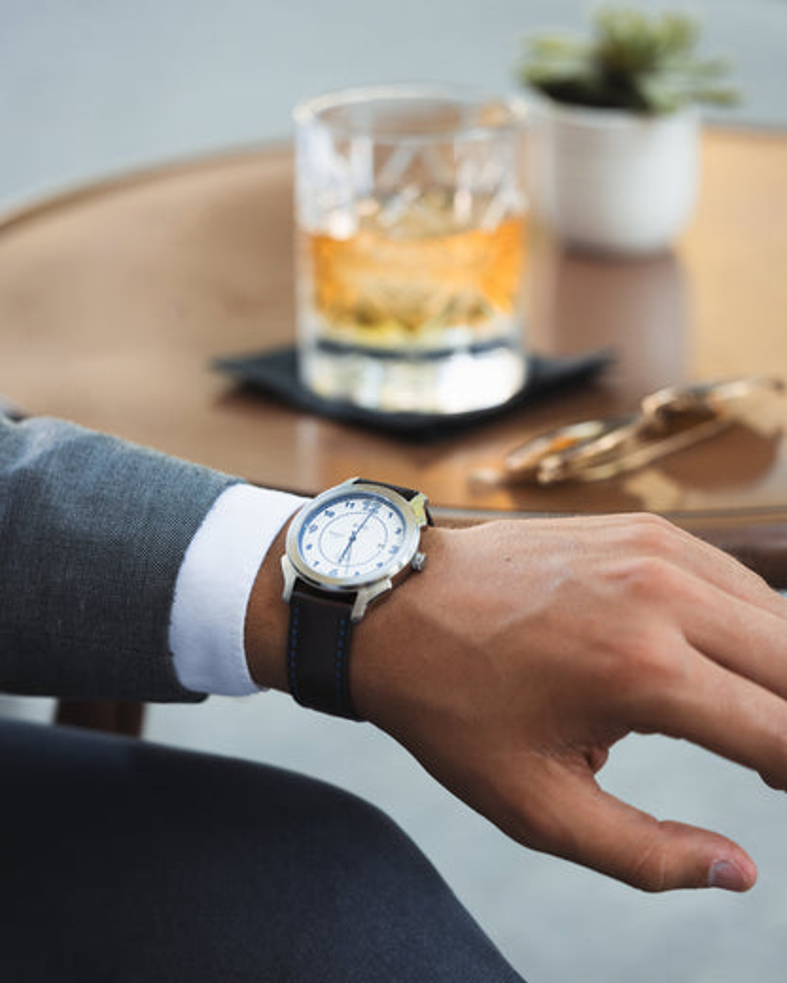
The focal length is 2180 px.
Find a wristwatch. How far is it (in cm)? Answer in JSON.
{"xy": [343, 579], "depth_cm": 59.6}
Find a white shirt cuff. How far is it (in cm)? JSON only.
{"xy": [224, 588], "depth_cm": 61.5}
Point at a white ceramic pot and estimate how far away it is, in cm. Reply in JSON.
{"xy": [612, 174], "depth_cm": 92.9}
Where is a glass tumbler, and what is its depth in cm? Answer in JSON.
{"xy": [409, 248], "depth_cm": 79.3}
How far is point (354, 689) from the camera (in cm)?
59.2
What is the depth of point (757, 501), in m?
0.71
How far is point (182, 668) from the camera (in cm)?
63.1
